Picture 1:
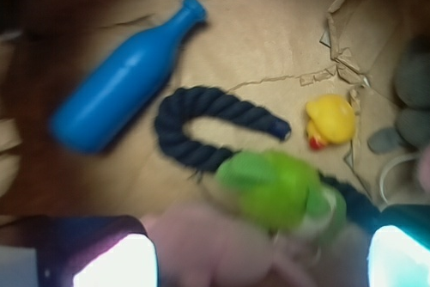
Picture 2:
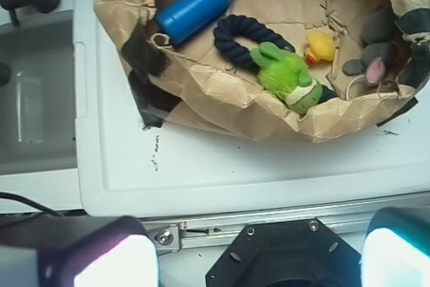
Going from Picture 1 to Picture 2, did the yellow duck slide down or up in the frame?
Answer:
Up.
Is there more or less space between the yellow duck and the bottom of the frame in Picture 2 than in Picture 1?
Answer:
More.
